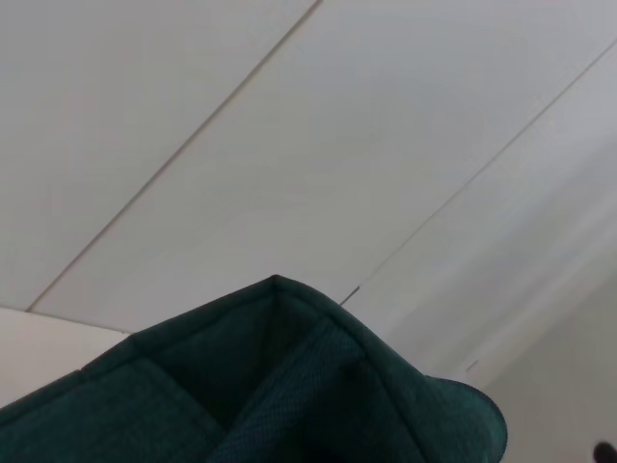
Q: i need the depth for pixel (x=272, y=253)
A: 55.8 cm
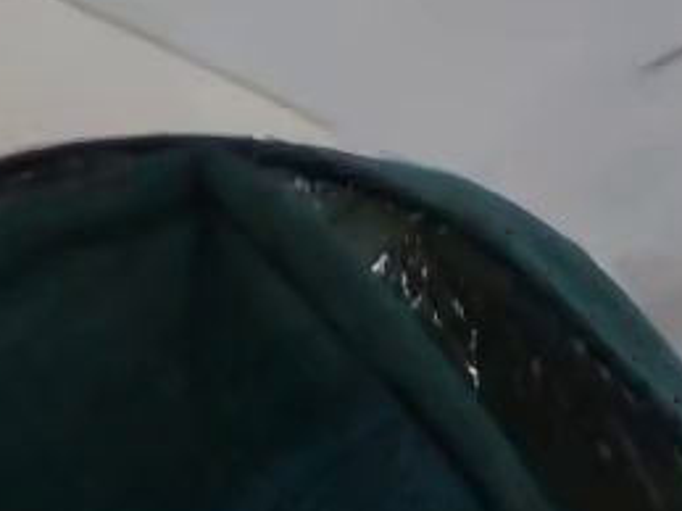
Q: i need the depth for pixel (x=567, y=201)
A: 83.8 cm
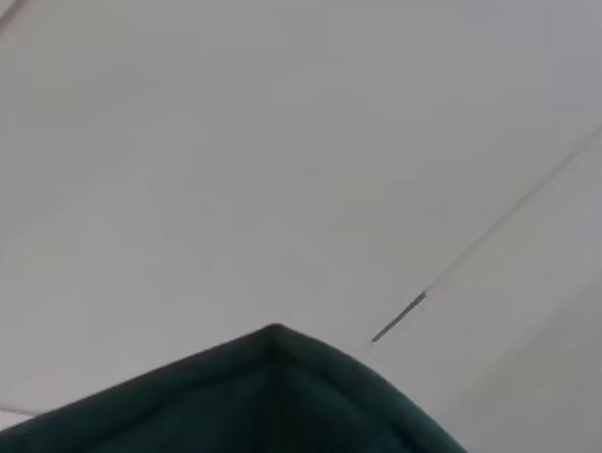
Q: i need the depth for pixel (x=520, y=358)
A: 86.4 cm
